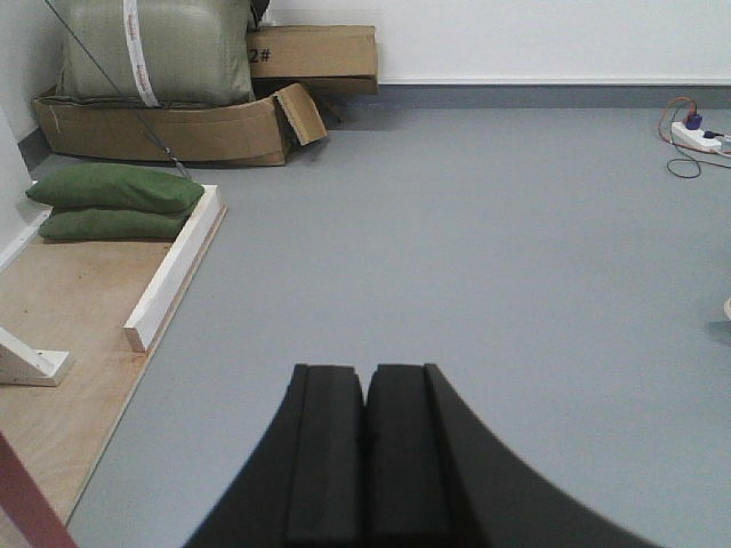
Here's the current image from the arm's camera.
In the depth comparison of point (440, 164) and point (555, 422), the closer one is point (555, 422).
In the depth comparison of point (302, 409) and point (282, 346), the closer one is point (302, 409).
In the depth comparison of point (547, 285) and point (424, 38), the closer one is point (547, 285).
